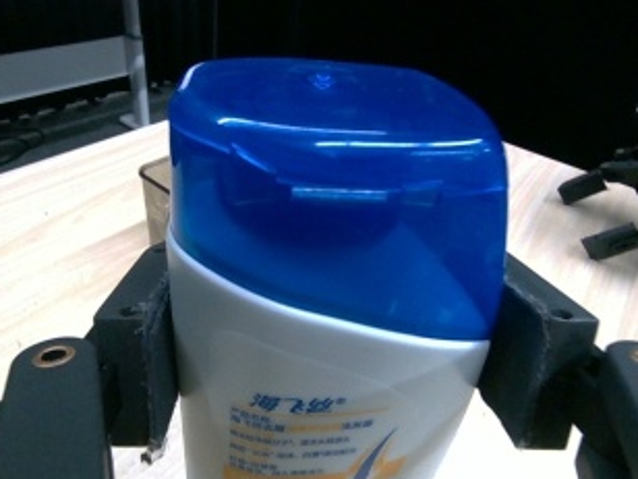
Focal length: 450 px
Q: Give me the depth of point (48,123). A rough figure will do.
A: About 1805 mm
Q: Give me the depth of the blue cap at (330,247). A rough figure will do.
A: About 59 mm
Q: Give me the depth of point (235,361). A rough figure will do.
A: About 67 mm
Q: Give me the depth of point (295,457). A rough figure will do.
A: About 72 mm
